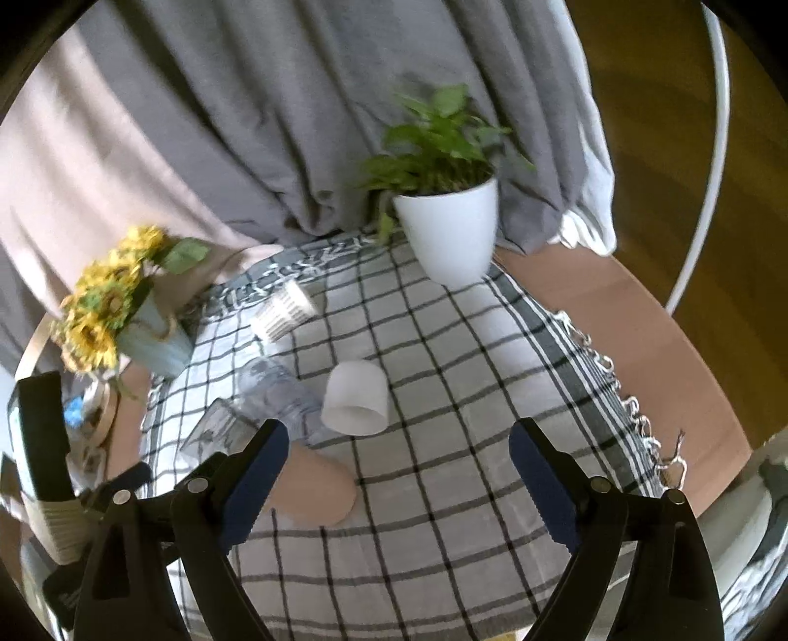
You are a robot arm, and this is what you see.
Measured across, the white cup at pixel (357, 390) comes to 0.06 m.
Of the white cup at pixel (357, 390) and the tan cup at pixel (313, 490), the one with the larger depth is the white cup.
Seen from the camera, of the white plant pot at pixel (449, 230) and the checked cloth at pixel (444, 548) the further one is the white plant pot.
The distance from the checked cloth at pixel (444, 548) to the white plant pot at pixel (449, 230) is 0.35 m.
